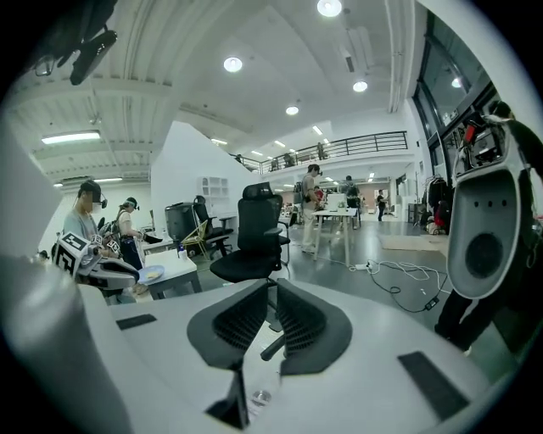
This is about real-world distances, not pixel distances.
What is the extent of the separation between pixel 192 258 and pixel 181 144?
2855 millimetres

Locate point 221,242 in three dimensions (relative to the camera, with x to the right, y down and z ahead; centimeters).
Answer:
(-48.3, 25.1, 116.2)

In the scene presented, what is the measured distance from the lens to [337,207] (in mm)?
1703

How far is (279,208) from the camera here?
122.7cm

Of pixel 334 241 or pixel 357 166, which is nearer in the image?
pixel 334 241

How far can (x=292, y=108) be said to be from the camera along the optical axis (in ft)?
14.086

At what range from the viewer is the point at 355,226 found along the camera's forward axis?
375.5cm

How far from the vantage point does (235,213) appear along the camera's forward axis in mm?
4448

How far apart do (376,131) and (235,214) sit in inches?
258.26

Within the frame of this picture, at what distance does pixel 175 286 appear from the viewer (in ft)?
2.501

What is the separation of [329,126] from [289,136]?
2.277m

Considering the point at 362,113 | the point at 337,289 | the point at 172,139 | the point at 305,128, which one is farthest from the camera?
the point at 305,128

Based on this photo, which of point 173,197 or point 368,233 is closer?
point 173,197

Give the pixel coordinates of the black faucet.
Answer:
[273,345]

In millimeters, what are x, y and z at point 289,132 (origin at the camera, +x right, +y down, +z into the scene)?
(982, -4782, 6490)

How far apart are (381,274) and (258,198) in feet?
5.852

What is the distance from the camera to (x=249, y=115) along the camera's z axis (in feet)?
17.704

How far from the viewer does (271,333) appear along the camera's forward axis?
36.5cm
